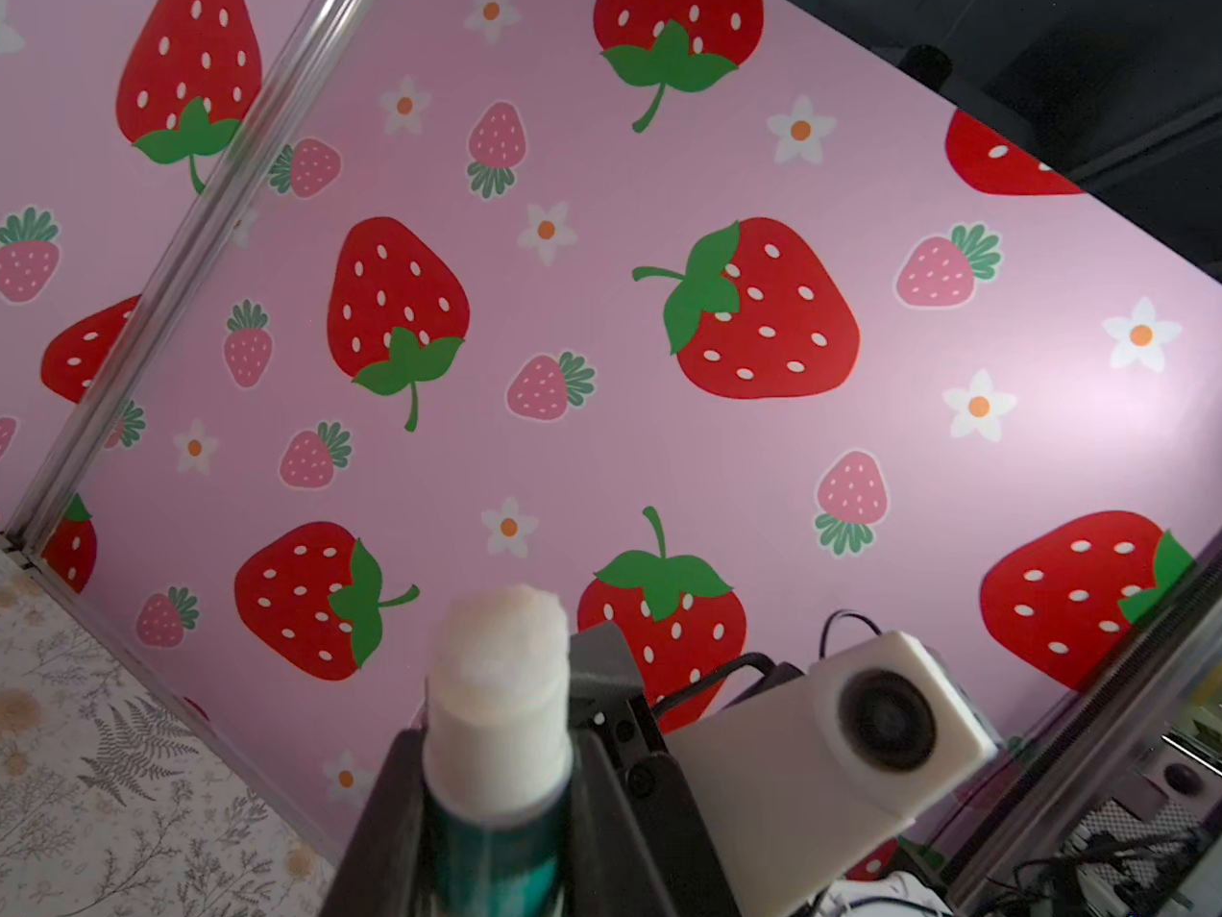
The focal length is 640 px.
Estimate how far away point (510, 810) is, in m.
0.069
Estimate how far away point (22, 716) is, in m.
0.578
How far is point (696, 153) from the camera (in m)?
0.640
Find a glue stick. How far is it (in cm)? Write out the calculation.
Location: (500, 753)
Edges: (423, 764), (572, 764)
Apparent size = 572 − 423 = 149 px
Actual size ≈ 1.7 cm
Depth = focal length × actual size ÷ apparent size = 640 × 1.7 ÷ 149 = 7.3 cm
